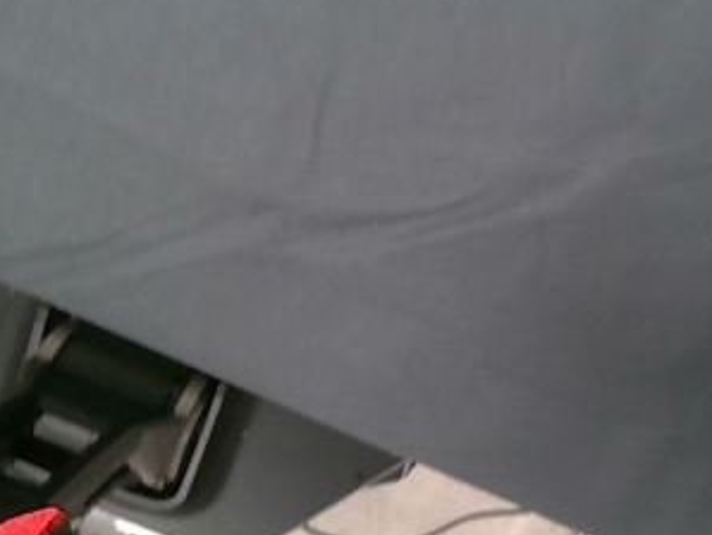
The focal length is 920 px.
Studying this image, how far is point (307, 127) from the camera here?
28.4 centimetres

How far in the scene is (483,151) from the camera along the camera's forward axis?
10.94 inches

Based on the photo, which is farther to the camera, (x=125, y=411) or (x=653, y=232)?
(x=125, y=411)

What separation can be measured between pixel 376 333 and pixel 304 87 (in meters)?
0.082

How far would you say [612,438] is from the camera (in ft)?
0.991

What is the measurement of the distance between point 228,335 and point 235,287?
1.8cm

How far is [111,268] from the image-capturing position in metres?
0.310

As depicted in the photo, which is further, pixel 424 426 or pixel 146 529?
pixel 146 529

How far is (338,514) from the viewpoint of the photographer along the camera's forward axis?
57.05 inches

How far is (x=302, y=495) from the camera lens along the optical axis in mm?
1047

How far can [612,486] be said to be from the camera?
308 millimetres

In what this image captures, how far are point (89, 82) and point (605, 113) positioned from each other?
6.14 inches

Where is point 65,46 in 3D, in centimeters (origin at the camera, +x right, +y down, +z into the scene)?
(-8.6, -6.6, 28.6)

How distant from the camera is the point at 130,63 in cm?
28.5

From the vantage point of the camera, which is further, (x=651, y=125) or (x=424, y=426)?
(x=424, y=426)

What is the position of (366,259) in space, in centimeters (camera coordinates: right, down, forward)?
(0.4, -0.2, 29.5)

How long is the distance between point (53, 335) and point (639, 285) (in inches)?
30.05

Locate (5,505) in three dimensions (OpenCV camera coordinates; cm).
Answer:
(-22.0, 15.1, 59.8)

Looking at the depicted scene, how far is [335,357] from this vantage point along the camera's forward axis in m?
0.309

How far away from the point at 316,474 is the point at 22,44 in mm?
807

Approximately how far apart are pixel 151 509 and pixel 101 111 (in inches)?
32.34

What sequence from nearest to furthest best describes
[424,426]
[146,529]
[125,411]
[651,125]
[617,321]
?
[651,125]
[617,321]
[424,426]
[125,411]
[146,529]

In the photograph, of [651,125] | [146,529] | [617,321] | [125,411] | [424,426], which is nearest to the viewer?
[651,125]
